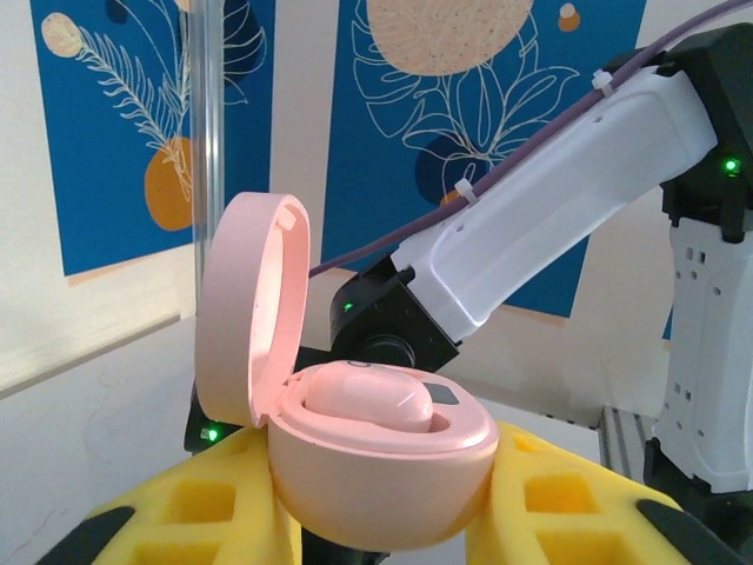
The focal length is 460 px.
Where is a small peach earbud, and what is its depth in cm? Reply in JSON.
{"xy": [385, 397], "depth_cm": 8.1}
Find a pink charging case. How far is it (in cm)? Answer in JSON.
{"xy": [372, 487], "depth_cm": 6.8}
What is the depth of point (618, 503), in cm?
6.4
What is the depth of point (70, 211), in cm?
62.6
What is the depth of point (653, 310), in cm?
63.9
